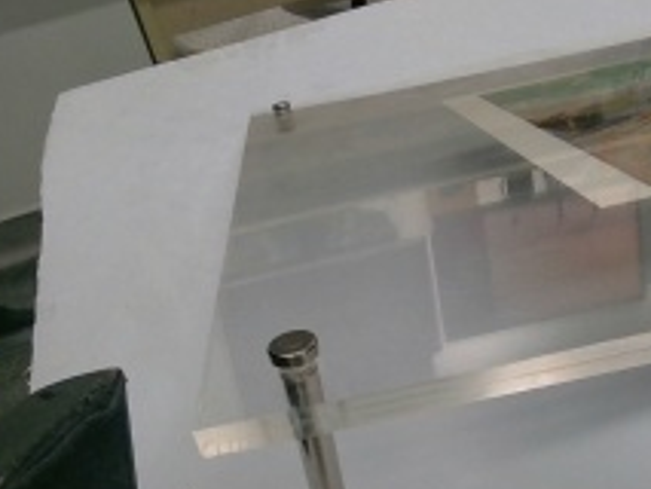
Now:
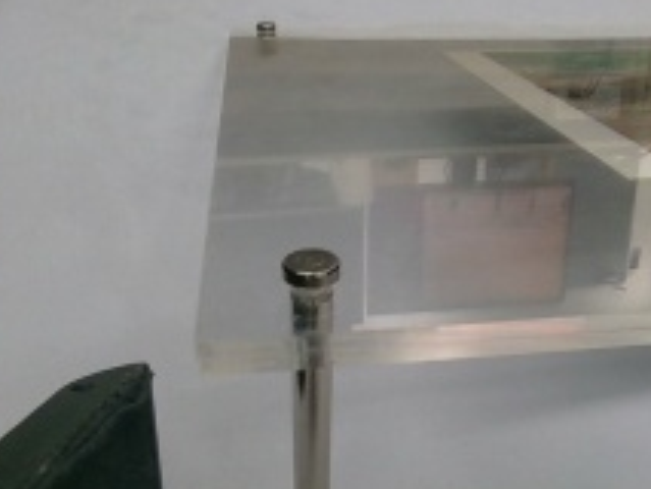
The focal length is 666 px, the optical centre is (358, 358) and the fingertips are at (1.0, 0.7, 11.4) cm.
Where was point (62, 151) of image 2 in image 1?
[115, 254]
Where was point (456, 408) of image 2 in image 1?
[505, 434]
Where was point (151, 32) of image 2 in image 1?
[183, 129]
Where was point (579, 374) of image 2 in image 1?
[641, 382]
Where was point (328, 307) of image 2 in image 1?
[315, 380]
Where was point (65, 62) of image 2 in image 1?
[112, 172]
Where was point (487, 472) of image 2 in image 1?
out of view
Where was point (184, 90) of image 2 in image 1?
[215, 177]
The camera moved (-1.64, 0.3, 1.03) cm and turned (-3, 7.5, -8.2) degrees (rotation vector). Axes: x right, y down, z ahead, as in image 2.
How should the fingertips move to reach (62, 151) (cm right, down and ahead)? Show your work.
Match in image 1: (115, 254)
Lens distortion: small
Without the rotation = (115, 254) rotated by (3, -7.5, 8.2) degrees = (29, 168)
Shift in x = 29 − 62 = -33 px
Pixels from centre = 29 − 358 = -329 px
Depth = (focal length × move right − pixels from centre × move ahead) ÷ shift = (666 × (-1.64) − (-329) × 1.03) ÷ (-33) = (-1092.24 − (-338.87)) ÷ (-33) = -753.37 ÷ (-33) = 22.8 cm
Right of the camera = (x − centre x) × depth ÷ focal length = (62 − 358) × 22.8 ÷ 666 = -10.1 cm
Down from the camera = (y − centre y) × depth ÷ focal length = (151 − 358) × 22.8 ÷ 666 = -7.1 cm
From the fingertips = (right, down, depth) − fingertips = (-10.1, -7.1, 22.8) − (1.0, 0.7, 11.4) = (-11.1, -7.8, 11.4) cm
Would closing now pinch that exact spot? no
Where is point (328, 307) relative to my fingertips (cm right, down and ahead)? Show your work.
Match in image 1: (315, 380)
Lens distortion: small
Without the rotation = (315, 380) rotated by (3, -7.5, 8.2) degrees = (226, 332)
Shift in x = 226 − 328 = -102 px
Pixels from centre = 226 − 358 = -132 px
Depth = (focal length × move right − pixels from centre × move ahead) ÷ shift = (666 × (-1.64) − (-132) × 1.03) ÷ (-102) = (-1092.24 − (-135.96)) ÷ (-102) = -956.28 ÷ (-102) = 9.4 cm
Right of the camera = (x − centre x) × depth ÷ focal length = (328 − 358) × 9.4 ÷ 666 = -0.4 cm
Down from the camera = (y − centre y) × depth ÷ focal length = (307 − 358) × 9.4 ÷ 666 = -0.7 cm
From the fingertips = (right, down, depth) − fingertips = (-0.4, -0.7, 9.4) − (1.0, 0.7, 11.4) = (-1.4, -1.4, -2.0) cm
Would closing now pinch that exact spot? no
